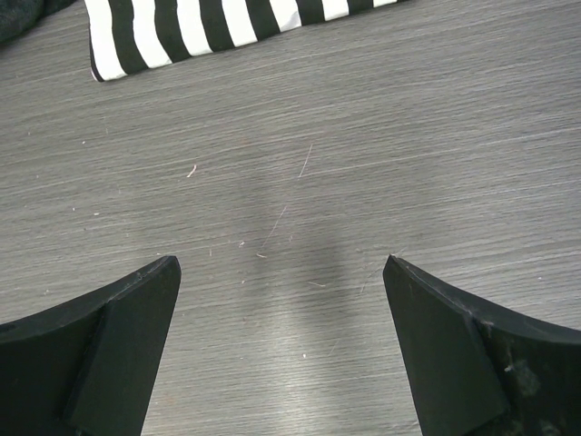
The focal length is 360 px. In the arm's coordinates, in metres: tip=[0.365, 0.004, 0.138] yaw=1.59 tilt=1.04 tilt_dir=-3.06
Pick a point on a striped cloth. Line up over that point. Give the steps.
Striped cloth: at (227, 27)
Going straight down, the gripper lands at: (300, 272)
Gap right in the picture ≈ -0.054 m
Gap up in the picture ≈ 0.193 m
Picture right, in the arm's axes = (cos(yaw), sin(yaw)) = (cos(1.59), sin(1.59)) = (-0.019, 1.000)
Picture up, in the arm's axes = (-sin(yaw), cos(yaw)) = (-1.000, -0.019)
Move = gap right × picture right + gap up × picture up = -0.054 × (-0.019, 1.000) + 0.193 × (-1.000, -0.019) = (-0.192, -0.058) m
Goal = tip + move = (0.365, 0.004) + (-0.192, -0.058) = (0.173, -0.054) m
Length of the move = √((-0.192)² + (-0.058)²) = 0.201 m
Lined up before moving (within 0.02 m)? 0.201 ≥ 0.02, so no
